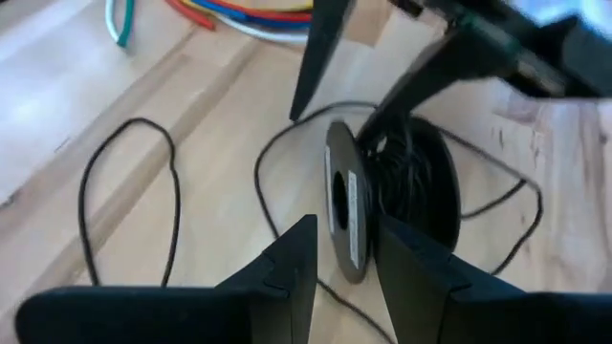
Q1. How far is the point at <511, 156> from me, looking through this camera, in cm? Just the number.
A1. 19.4

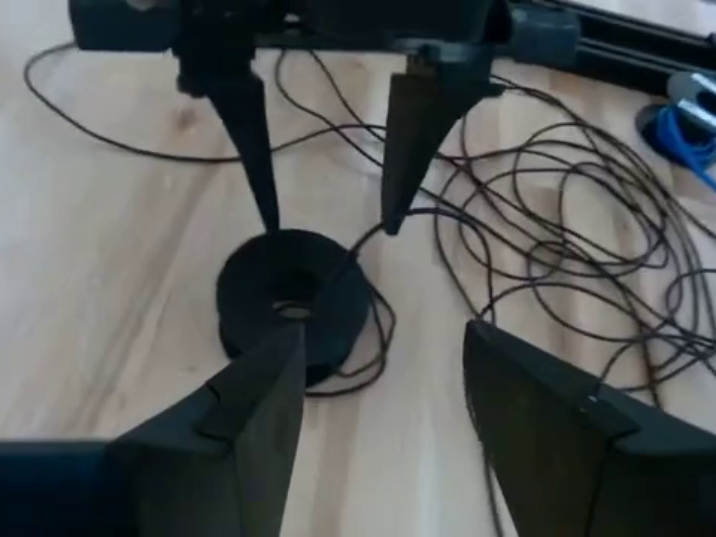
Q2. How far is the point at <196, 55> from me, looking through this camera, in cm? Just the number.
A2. 15.8

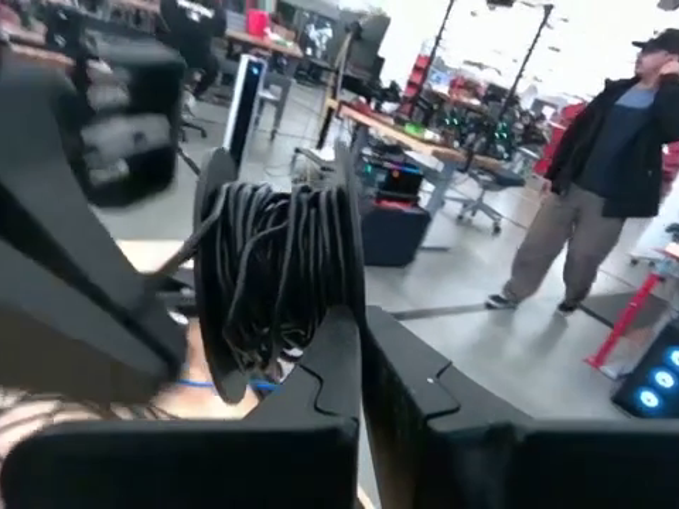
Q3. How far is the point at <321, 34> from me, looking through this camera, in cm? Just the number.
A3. 466.0

